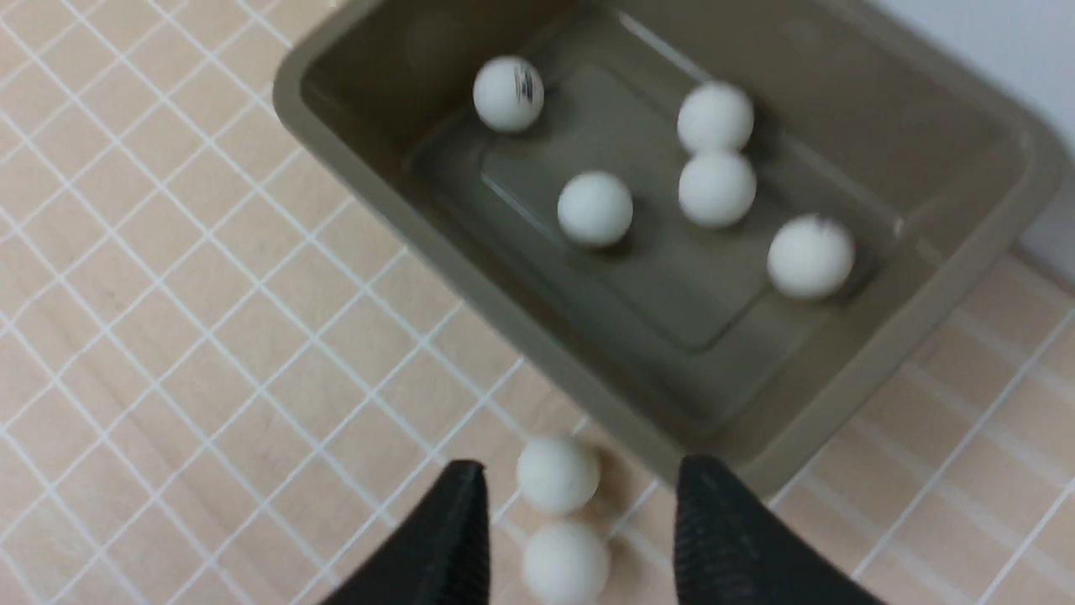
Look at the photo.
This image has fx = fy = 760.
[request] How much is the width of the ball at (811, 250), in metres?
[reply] 0.04m.
